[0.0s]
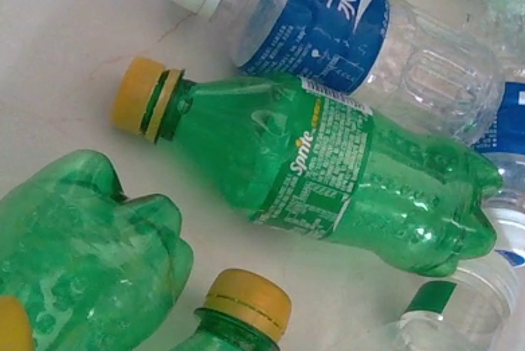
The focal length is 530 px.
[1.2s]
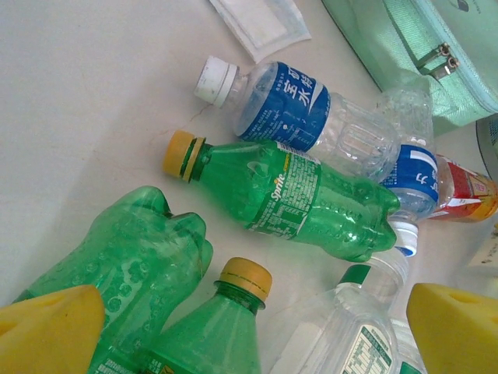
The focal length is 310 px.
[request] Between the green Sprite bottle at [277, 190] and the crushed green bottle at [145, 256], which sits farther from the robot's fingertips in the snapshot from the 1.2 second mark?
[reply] The green Sprite bottle.
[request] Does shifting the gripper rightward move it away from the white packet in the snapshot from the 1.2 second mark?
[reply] No.
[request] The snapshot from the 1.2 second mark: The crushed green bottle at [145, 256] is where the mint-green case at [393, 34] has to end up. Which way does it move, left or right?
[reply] Left.
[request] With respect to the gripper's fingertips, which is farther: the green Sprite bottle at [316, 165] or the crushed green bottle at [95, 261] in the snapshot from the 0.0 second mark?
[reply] The green Sprite bottle.
